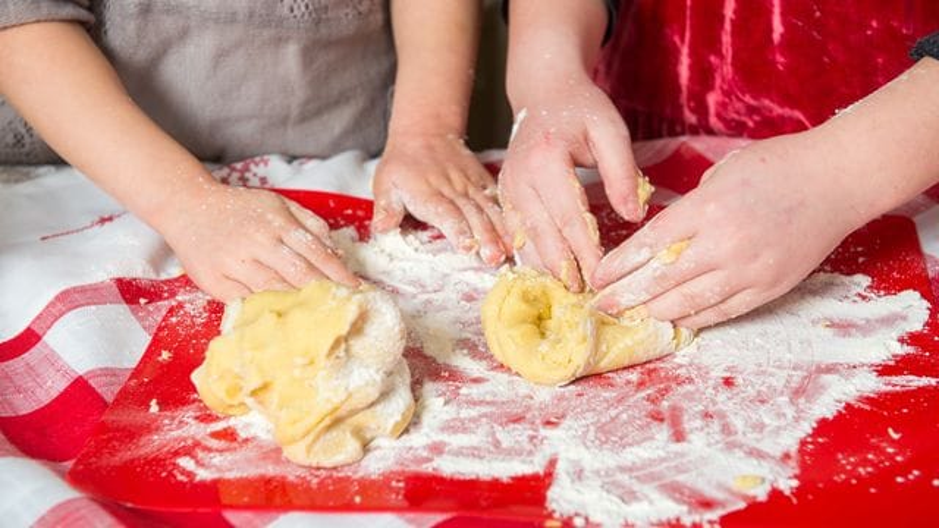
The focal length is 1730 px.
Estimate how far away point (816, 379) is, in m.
1.027
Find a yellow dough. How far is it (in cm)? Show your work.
Location: (313, 368)
Edge pixels: (207, 351), (410, 386)
Size in the image = sqrt((410 - 207)^2 + (386 - 351)^2) = 206 px
Actual size ≈ 11.5 cm
Depth = focal length * actual size / size in the image = 1730 * 11.5 / 206 = 96.6 cm
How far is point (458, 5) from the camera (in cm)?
137.4
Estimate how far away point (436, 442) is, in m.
0.973
